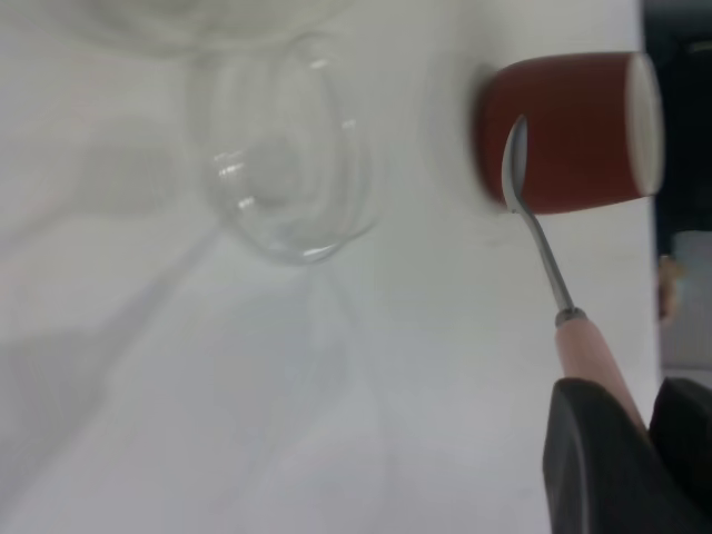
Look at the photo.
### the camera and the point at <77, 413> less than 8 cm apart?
No.

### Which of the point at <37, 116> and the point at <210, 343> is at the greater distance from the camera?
The point at <210, 343>.

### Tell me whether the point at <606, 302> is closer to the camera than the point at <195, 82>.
No.

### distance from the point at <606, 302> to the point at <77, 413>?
59 cm.

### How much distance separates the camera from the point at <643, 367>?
82 cm.

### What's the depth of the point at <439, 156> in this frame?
37 cm.

